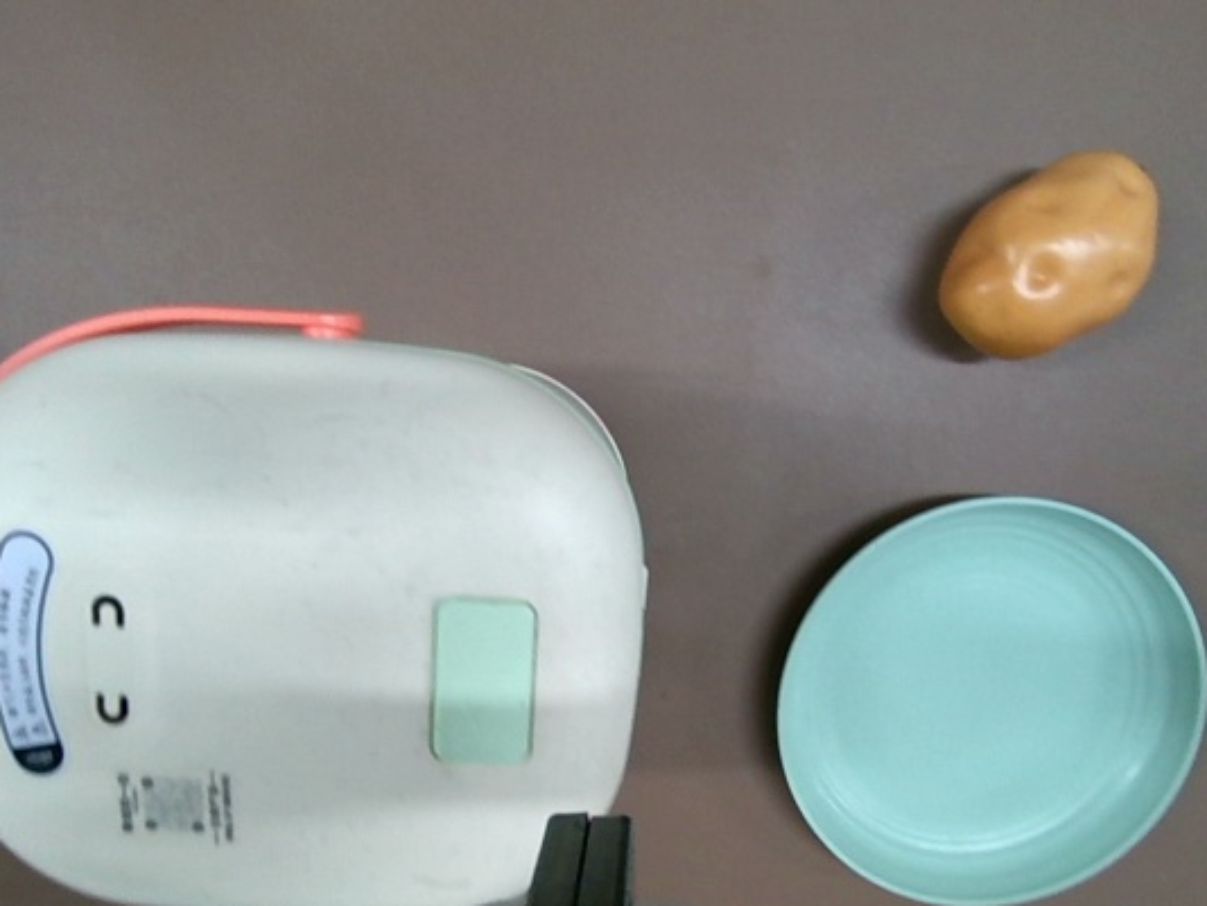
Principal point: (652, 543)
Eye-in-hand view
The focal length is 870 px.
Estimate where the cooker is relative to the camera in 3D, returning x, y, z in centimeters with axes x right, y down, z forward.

(-9.0, 1.9, 21.3)

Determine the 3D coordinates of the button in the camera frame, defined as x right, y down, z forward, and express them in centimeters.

(-4.1, 3.4, 21.9)

